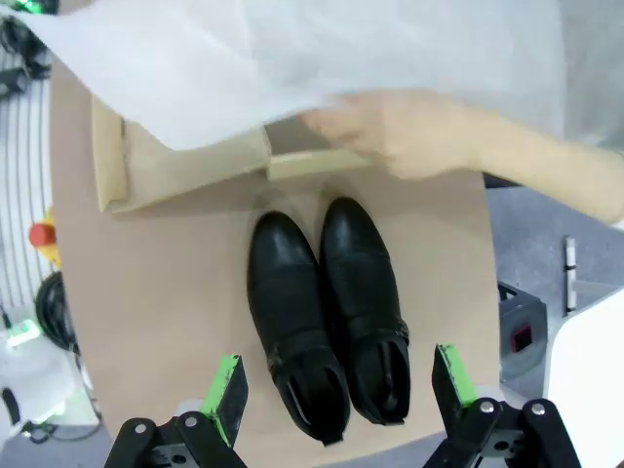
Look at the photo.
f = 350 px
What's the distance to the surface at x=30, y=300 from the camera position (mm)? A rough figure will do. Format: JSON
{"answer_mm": 491}
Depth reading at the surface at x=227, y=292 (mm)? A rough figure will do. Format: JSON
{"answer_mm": 420}
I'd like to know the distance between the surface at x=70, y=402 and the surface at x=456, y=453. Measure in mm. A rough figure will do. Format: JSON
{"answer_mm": 674}
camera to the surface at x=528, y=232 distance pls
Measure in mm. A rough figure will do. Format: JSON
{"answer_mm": 1444}
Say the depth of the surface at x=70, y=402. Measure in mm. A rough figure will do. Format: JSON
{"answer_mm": 488}
